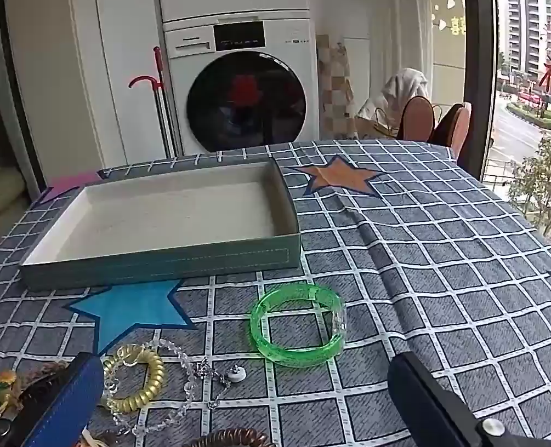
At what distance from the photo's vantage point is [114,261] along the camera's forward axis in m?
0.28

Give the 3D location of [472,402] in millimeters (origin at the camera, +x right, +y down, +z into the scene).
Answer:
(137, 114, 174)

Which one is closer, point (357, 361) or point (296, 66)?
point (357, 361)

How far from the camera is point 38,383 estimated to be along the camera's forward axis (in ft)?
0.59

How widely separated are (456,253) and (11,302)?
47.7cm

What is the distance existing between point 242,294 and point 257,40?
1227 mm

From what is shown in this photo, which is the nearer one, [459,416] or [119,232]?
[459,416]

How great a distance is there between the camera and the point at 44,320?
25.1cm

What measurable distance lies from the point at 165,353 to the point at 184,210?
0.22 m

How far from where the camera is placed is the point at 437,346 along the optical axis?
218 mm

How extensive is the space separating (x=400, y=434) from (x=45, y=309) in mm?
320

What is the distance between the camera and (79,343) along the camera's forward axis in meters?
0.23

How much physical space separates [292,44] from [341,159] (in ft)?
3.07

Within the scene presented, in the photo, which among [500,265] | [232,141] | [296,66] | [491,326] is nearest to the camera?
[491,326]

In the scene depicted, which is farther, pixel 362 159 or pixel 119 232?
pixel 362 159

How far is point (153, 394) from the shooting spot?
0.19 metres

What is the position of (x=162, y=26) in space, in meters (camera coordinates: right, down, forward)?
(-0.424, -0.802, 1.124)

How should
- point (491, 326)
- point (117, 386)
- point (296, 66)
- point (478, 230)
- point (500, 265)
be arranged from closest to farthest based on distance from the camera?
point (117, 386) → point (491, 326) → point (500, 265) → point (478, 230) → point (296, 66)

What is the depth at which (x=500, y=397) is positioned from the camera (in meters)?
0.17

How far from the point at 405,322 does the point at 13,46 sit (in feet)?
4.37

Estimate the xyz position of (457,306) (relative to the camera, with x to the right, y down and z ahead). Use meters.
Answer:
(0.157, 0.066, 0.253)

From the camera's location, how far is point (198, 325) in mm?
251

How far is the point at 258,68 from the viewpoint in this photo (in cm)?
127.0
